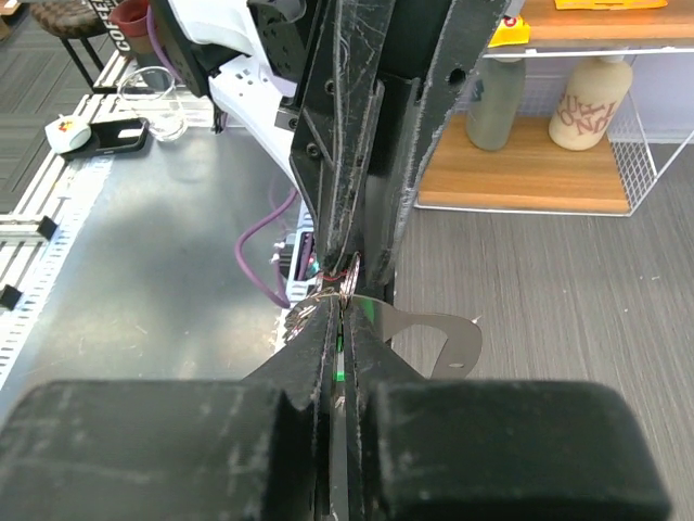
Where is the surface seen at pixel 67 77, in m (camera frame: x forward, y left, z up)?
(2.188, 1.464, 0.950)

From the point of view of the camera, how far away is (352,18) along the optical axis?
143 millimetres

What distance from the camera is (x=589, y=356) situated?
489 millimetres

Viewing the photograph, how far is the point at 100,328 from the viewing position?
0.550m

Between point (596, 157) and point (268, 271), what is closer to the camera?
point (268, 271)

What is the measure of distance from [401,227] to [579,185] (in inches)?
21.86

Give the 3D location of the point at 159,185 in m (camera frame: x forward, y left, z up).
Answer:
(0.673, 0.301, 0.119)

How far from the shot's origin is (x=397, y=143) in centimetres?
16.0

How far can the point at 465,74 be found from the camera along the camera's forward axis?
0.158 metres

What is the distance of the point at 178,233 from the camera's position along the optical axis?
24.45 inches

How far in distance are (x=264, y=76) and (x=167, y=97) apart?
375 millimetres

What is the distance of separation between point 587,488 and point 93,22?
62.84 inches

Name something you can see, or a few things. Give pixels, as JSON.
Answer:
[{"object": "keyring", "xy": [351, 279]}, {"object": "grey-beige strap", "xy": [439, 340]}]

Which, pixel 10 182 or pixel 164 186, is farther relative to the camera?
pixel 10 182

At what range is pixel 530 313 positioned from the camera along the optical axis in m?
0.522

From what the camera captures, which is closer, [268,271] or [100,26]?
[268,271]

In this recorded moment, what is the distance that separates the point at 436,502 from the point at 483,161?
2.170ft

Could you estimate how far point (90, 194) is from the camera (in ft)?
2.204
